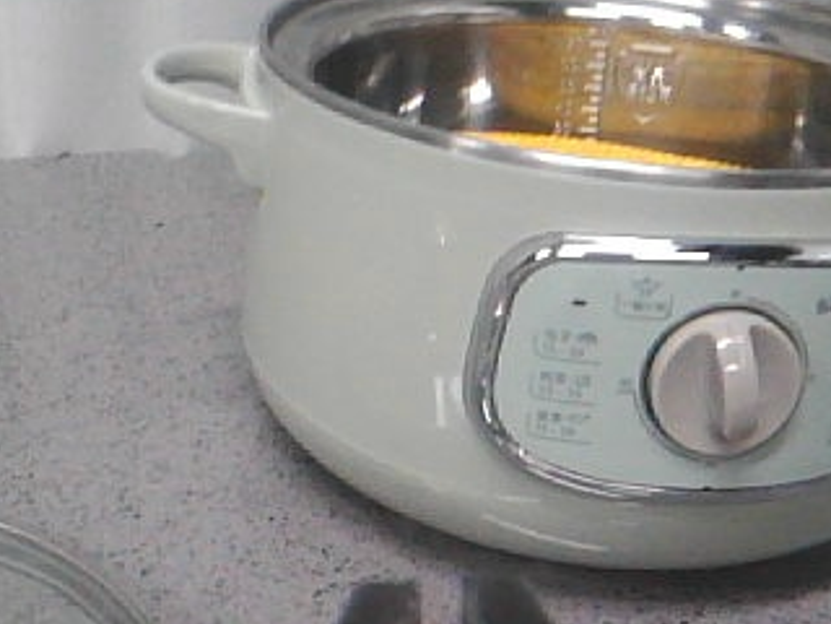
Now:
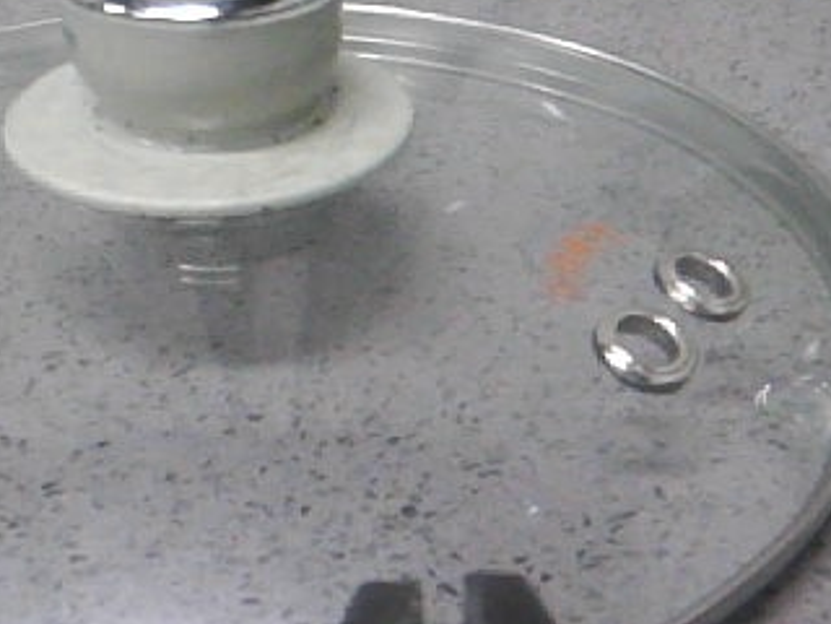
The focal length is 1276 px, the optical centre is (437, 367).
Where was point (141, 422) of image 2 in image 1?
out of view
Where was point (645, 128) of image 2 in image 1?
[38, 585]
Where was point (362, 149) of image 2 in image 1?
out of view
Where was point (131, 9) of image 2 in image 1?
out of view
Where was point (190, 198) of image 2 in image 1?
out of view
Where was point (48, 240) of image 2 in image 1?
out of view
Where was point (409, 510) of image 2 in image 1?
out of view
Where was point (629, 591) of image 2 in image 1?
out of view
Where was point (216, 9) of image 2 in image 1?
out of view
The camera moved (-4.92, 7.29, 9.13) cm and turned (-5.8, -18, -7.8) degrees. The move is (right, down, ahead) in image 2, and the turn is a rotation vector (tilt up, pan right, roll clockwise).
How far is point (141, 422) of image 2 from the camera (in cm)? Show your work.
Same point in image 1: out of view, so can't triangulate
Depth by eye ~ 21.4 cm
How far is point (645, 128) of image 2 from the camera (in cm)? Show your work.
Same point in image 1: (38, 585)
Lens distortion: small
Corrected for the turn = (38, 585) rotated by (5.8, 18, 7.8) degrees = (437, 420)
Parallax in y = 420 - 128 = 292 px
Pixels from centre = 420 - 367 = 53 px
Depth = (focal length * move down - pixels from centre * move ahead) / parallax = (1276 * 7.29 - 53 * 9.13) / 292 = (9302.04 - 483.89) / 292 = 8818.15 / 292 = 30.2 cm
